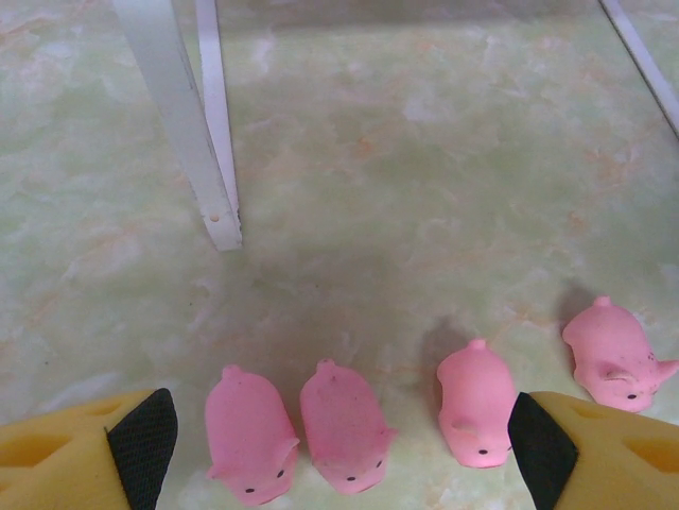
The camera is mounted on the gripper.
Operator: Please compare the point at (214,19) and the point at (263,340) and say which is nearer to the camera.
Robot: The point at (263,340)
Operator: The point at (434,202) — depth? No need to be exact. Don't use digits.
Robot: Twenty-two centimetres
Operator: Say the depth of the point at (27,401). No need to be exact. Don't use digits.
Robot: Seventeen centimetres
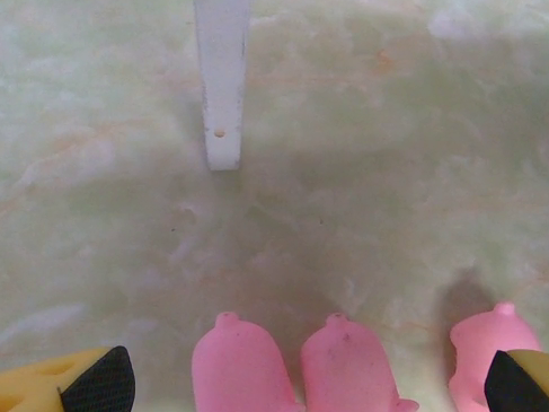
Operator: Please compare the point at (395,63) and the point at (254,218) and say which is nearer to the camera.
Robot: The point at (254,218)
Operator: The point at (361,9) — depth? No need to be exact. Don't use digits.
Robot: Twenty-one centimetres
Operator: Say the depth of the point at (202,250). No need to be exact. Don't use digits.
Robot: Seventeen centimetres
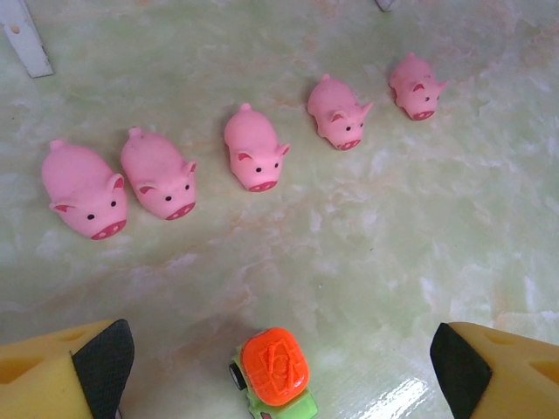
Operator: The point at (415,76) — depth? No need to be exact. Don't use digits.
Robot: Twenty-five centimetres
Operator: Say the depth of the point at (374,263). No need to be exact. Don't use digits.
Robot: Twenty-two centimetres
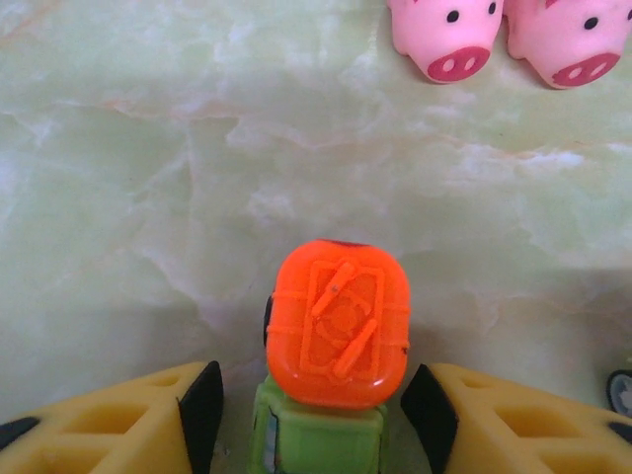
Operator: The point at (197,97) — depth? No need to be exact. Don't use digits.
Robot: Twelve centimetres
Operator: Say the depth of the point at (384,336). No need to be exact. Don't use digits.
Robot: Six centimetres
